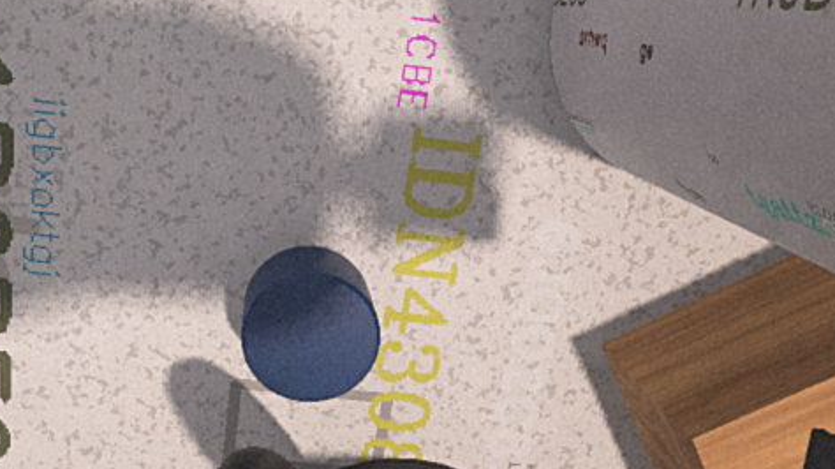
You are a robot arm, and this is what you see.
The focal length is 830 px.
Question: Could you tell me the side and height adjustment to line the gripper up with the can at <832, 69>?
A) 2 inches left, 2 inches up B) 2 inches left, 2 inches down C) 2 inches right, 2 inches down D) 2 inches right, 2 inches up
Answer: D

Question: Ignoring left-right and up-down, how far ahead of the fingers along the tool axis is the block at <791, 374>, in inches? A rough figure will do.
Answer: 2 inches.

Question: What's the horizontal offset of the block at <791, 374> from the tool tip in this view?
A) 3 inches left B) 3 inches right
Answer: B

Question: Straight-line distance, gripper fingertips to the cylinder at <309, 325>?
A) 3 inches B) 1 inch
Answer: A

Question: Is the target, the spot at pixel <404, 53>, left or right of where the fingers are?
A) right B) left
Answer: A

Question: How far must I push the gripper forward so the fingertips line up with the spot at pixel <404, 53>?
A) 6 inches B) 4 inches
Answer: B

